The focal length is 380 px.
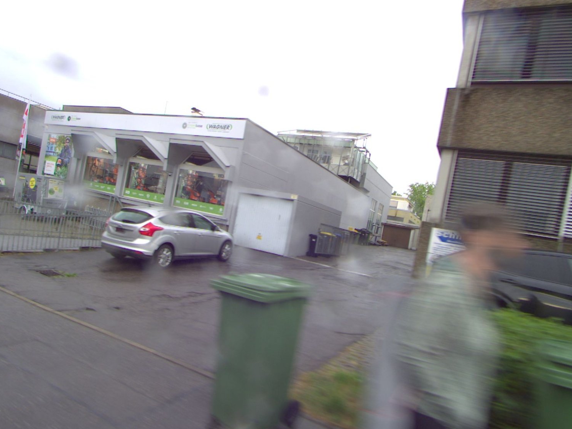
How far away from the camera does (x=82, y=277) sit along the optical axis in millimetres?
7595

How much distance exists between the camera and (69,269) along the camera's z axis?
26.7ft

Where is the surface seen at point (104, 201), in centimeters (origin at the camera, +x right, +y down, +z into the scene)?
(-993, -70, 2000)

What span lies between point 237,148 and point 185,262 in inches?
286

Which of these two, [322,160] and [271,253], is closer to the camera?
[271,253]

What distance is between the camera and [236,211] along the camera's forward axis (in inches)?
639

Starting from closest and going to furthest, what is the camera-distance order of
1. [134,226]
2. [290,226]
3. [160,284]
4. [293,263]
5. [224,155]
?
[160,284], [134,226], [293,263], [290,226], [224,155]

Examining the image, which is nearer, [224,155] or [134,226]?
[134,226]

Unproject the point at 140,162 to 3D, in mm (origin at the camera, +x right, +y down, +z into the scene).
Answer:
(-7617, -2619, 19388)

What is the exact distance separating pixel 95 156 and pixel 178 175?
649 centimetres

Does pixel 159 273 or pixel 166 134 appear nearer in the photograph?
pixel 159 273

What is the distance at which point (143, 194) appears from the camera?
62.6ft

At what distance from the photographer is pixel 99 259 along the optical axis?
368 inches

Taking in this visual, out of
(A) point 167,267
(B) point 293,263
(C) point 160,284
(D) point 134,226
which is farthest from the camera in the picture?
(B) point 293,263

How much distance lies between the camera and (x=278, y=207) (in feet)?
50.8

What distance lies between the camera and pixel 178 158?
17588 mm

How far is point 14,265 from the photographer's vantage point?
7565 mm

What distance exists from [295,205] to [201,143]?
4666 millimetres

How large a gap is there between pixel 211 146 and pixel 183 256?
7318 mm

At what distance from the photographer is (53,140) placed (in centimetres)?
2209

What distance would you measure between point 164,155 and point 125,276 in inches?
420

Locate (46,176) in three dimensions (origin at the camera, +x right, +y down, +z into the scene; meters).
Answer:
(-14.66, -2.22, 22.17)

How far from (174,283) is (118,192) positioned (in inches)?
536
